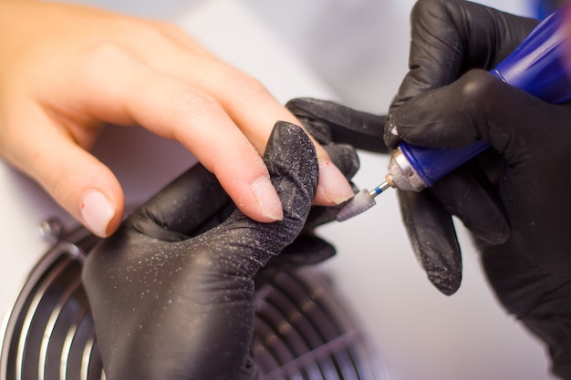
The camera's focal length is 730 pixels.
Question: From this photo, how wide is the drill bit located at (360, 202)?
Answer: 7 mm

